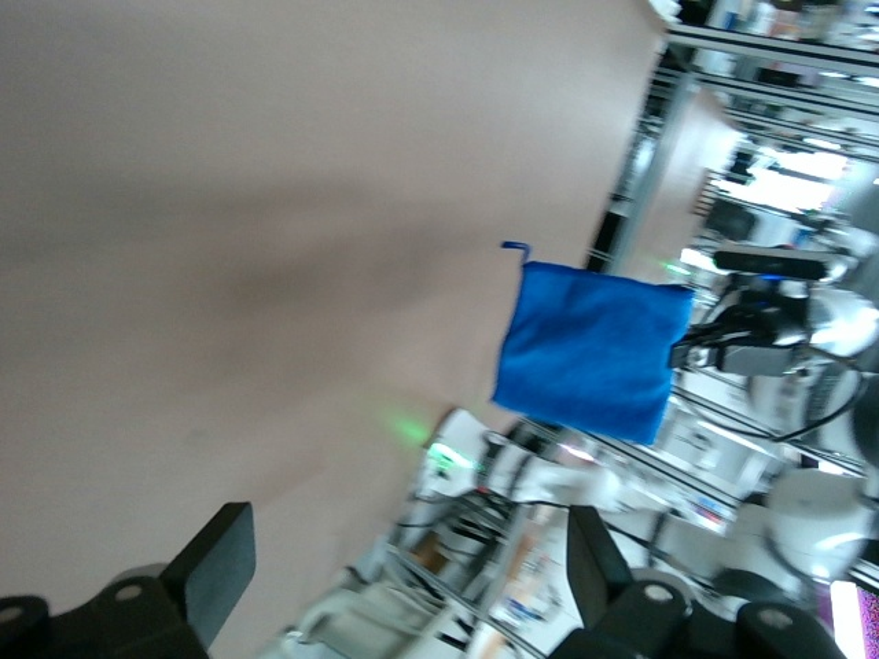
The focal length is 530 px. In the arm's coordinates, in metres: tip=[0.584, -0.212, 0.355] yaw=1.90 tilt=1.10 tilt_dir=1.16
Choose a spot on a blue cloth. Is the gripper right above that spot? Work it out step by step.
Blue cloth: pixel (591, 337)
Spot straight below the gripper: left of the image
Gap right in the image ≈ 0.353 m
Gap up in the image ≈ -0.209 m
Image right, in the arm's axes = (cos(yaw), sin(yaw)) = (cos(1.90), sin(1.90)) = (-0.323, 0.946)
Image up, in the arm's axes = (-sin(yaw), cos(yaw)) = (-0.946, -0.323)
Move = gap right × image right + gap up × image up = 0.353 × (-0.323, 0.946) + (-0.209) × (-0.946, -0.323) = (0.084, 0.401) m
Goal = tip + move = (0.584, -0.212) + (0.084, 0.401) = (0.668, 0.189) m
Distance to move = √(0.084² + 0.401²) = 0.410 m
Lined up (within 0.02 m)? 0.410 ≥ 0.02, so no
